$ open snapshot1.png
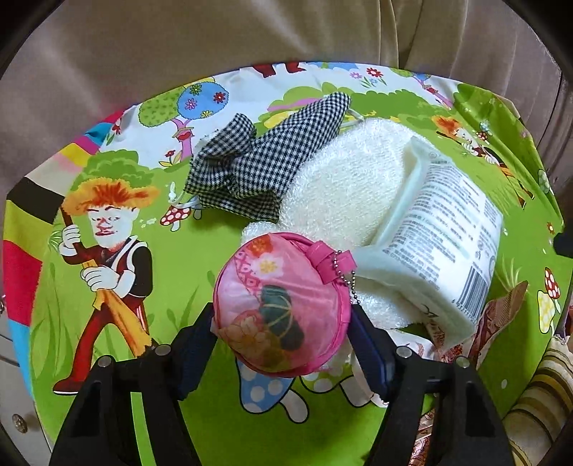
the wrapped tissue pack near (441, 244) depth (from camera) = 9.5 centimeters.
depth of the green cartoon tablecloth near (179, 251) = 19.1 centimeters.
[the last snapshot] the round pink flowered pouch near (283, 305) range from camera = 9.8 centimeters.
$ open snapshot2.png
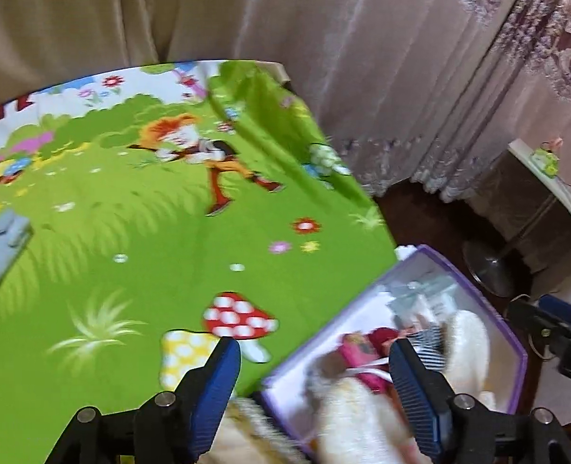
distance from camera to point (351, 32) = 61.6 centimeters.
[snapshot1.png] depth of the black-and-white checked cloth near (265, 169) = 13.5 centimeters.
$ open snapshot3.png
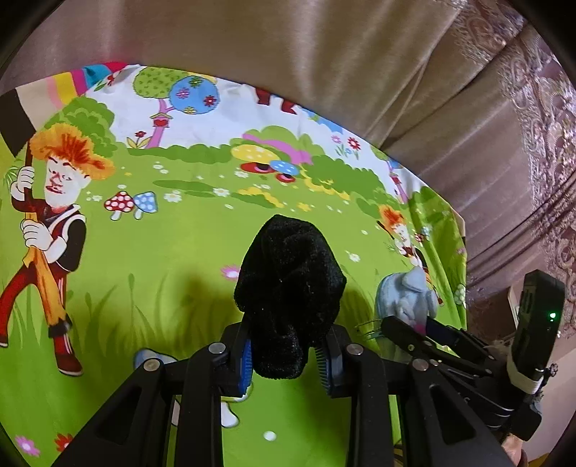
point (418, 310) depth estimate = 18.2 centimeters.
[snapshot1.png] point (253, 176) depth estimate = 13.7 centimeters.
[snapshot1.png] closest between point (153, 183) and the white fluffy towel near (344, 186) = The white fluffy towel near (344, 186).
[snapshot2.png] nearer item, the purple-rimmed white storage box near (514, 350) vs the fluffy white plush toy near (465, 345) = The fluffy white plush toy.
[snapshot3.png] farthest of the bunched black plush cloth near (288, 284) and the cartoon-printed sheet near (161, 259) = The cartoon-printed sheet.
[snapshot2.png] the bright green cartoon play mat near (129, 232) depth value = 28.4 centimeters.
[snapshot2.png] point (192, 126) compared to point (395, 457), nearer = Point (395, 457).
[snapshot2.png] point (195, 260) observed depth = 28.2 centimeters.
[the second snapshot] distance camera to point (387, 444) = 19.5 centimeters.
